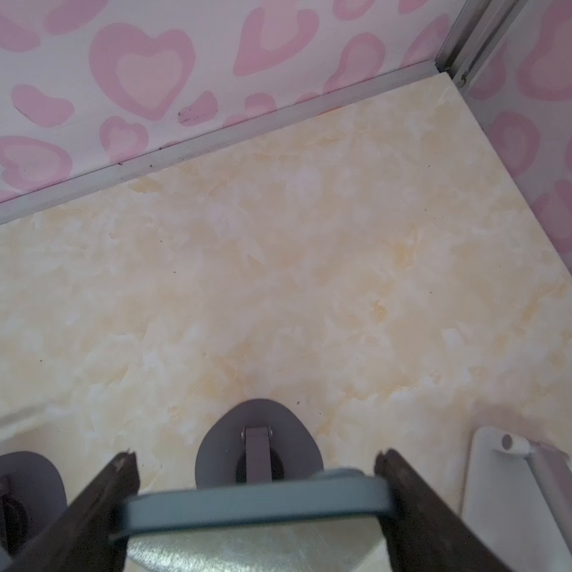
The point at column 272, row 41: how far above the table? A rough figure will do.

5 cm

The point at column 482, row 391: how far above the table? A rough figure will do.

0 cm

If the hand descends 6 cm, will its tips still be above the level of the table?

Yes

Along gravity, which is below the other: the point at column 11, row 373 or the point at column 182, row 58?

The point at column 11, row 373

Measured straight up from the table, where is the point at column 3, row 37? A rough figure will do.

10 cm

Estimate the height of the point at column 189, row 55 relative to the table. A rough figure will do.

6 cm

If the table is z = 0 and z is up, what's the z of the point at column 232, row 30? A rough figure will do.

7 cm

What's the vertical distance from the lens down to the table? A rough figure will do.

24 cm

